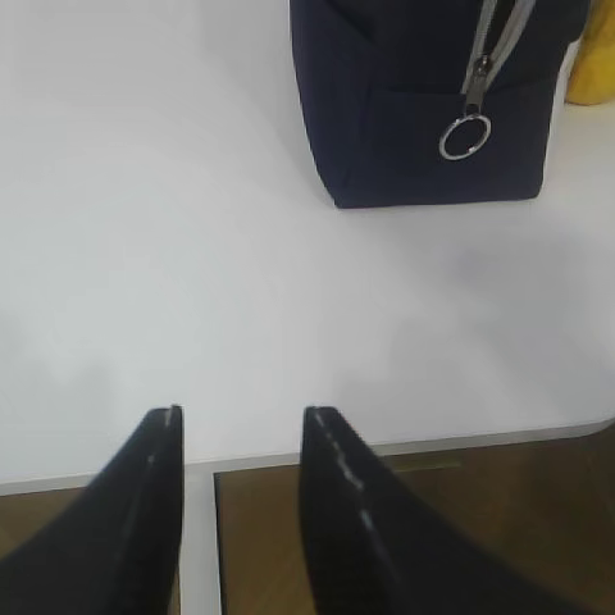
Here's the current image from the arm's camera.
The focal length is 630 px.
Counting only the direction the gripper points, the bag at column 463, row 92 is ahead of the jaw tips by twenty-seven centimetres.
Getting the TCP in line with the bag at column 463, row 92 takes thirteen centimetres right and five centimetres up.
